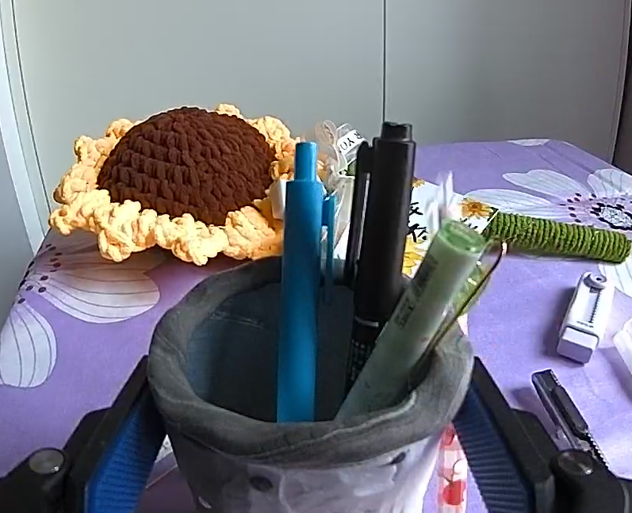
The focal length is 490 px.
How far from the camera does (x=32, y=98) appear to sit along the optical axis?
1.855 feet

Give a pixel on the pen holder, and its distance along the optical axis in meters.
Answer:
(308, 460), 0.080 meters

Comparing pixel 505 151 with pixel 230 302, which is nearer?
pixel 230 302

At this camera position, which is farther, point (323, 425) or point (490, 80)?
point (490, 80)

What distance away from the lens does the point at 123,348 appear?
250 millimetres

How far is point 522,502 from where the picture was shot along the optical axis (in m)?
0.070

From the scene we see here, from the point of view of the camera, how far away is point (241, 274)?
0.423 feet

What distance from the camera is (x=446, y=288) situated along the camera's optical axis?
0.092m

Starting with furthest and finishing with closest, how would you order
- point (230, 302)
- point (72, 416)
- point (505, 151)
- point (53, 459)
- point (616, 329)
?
point (505, 151) > point (616, 329) > point (72, 416) > point (230, 302) > point (53, 459)

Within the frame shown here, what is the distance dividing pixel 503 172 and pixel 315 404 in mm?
400

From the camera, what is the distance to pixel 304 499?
8.6cm

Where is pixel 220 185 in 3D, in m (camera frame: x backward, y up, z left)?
(-0.306, 0.045, 0.061)

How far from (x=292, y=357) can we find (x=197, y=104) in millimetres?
587

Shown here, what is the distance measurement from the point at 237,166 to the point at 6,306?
547 millimetres

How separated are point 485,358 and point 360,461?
17.5cm

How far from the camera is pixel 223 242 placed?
0.942 ft

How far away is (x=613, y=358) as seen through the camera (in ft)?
0.746

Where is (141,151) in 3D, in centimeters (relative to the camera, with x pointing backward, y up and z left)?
(-30.9, 7.1, 11.8)
